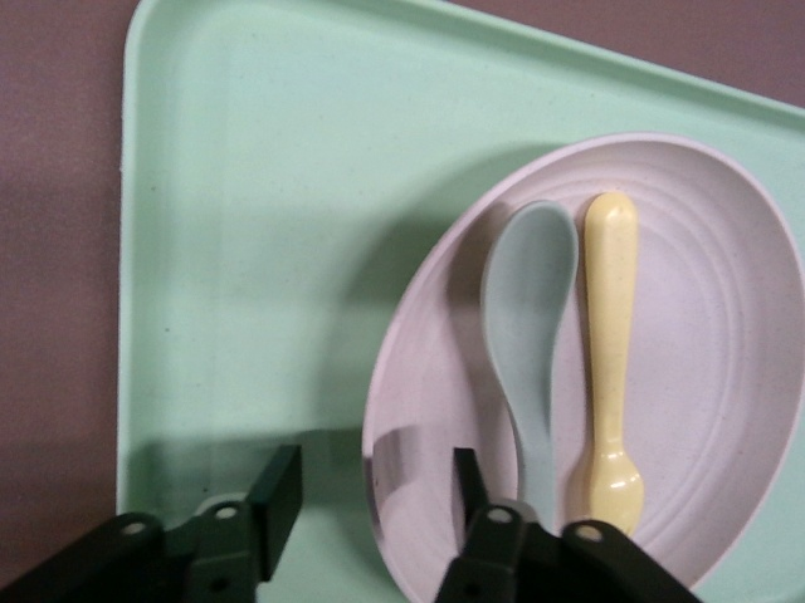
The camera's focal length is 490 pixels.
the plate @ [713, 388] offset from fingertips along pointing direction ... 1.9 in
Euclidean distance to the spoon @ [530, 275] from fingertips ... 3.5 in
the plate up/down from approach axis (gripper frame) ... 0.9 in up
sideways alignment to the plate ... 5.7 in to the right
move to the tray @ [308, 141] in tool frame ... 0.8 in to the left, 4.5 in up, 0.3 in back
